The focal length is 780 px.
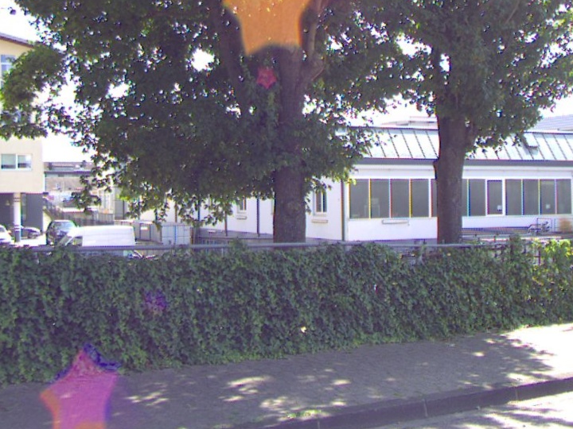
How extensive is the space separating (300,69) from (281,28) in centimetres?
49

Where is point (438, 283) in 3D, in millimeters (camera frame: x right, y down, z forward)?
(1661, 726, 8940)

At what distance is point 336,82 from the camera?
400 inches

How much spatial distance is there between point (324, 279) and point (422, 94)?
4700 mm

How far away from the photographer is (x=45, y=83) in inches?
431

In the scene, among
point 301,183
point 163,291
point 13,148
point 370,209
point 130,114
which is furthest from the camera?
point 13,148

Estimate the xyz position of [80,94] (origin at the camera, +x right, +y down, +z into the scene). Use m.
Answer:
(-2.89, -1.61, 10.71)

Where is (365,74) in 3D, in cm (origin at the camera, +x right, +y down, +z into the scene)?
(99, -171, 1002)

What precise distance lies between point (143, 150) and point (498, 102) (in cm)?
454

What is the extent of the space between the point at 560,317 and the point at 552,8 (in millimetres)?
3975

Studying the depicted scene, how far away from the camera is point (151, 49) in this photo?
35.4ft

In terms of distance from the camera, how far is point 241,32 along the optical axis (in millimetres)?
9810

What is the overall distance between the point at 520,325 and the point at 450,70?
320 centimetres

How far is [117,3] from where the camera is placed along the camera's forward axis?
27.1 feet

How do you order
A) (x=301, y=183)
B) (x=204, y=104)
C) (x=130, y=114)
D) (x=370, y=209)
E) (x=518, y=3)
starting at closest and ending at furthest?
(x=204, y=104) → (x=301, y=183) → (x=130, y=114) → (x=518, y=3) → (x=370, y=209)

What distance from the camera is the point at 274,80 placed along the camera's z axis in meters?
8.37

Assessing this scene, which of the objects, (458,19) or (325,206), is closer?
(458,19)

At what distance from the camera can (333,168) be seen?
31.9 ft

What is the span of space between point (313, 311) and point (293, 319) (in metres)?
0.28

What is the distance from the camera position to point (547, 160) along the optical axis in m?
46.3

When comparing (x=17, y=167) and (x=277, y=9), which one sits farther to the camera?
(x=17, y=167)

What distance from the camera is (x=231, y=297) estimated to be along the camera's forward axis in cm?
746

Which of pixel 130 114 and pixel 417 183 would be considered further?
pixel 417 183
